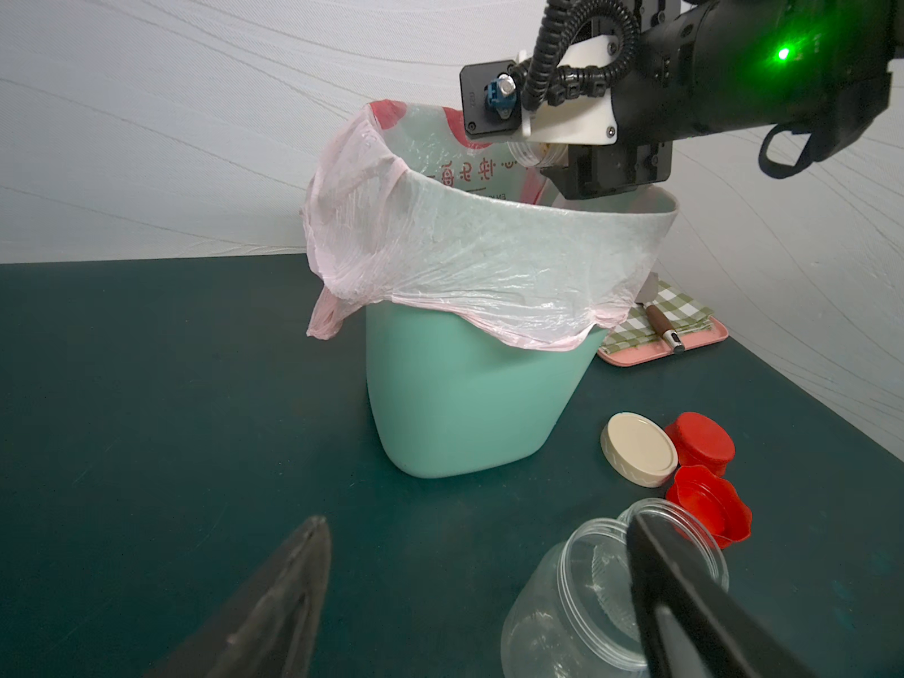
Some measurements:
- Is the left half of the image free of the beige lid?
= yes
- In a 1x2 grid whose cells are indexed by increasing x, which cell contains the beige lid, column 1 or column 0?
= column 1
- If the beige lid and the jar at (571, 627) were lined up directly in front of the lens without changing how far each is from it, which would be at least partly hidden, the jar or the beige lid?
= the beige lid
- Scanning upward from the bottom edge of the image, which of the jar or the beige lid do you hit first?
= the jar
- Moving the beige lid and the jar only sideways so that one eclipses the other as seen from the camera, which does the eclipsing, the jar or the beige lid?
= the jar
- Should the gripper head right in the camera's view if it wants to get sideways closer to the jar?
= yes
